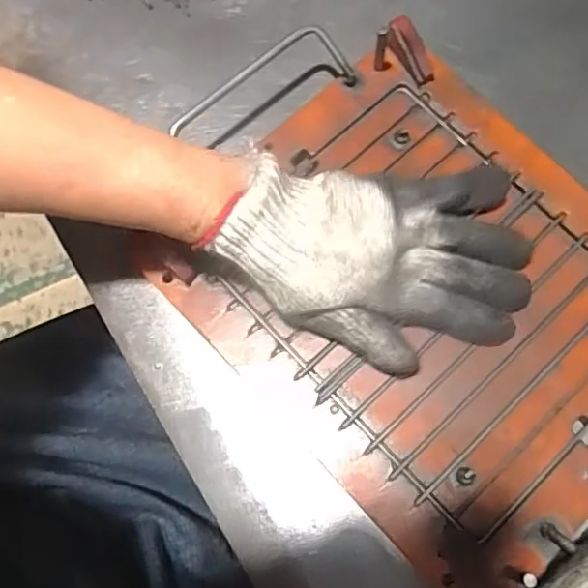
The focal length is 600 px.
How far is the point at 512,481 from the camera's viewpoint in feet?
1.087

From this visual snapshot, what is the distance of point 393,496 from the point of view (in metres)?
0.334

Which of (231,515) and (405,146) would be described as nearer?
(231,515)

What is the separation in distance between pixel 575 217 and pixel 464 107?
0.109 m

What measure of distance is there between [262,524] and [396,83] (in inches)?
11.90

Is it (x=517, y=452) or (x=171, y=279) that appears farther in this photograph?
(x=171, y=279)

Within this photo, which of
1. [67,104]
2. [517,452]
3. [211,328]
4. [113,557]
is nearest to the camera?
[67,104]

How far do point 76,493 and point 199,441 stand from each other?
0.421 ft

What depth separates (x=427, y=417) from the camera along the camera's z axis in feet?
1.139

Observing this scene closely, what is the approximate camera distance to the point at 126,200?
30.5cm

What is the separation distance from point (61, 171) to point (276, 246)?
0.109 metres

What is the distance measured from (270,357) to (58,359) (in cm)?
20.0

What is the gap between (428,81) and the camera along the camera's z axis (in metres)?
0.414

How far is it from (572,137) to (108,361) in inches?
15.26

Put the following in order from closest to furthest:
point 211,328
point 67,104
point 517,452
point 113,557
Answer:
1. point 67,104
2. point 517,452
3. point 211,328
4. point 113,557

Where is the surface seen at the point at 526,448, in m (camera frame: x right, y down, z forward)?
(0.137, 0.091, 0.337)

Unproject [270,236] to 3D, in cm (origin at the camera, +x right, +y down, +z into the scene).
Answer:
(-1.2, -3.0, 32.8)

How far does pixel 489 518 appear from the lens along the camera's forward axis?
1.070 ft

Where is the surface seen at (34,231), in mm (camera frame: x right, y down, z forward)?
(-492, -116, 1200)

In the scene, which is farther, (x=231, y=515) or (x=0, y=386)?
(x=0, y=386)

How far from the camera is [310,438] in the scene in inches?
13.73

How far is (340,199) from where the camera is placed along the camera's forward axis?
0.333 metres

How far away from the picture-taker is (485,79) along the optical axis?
43.3cm
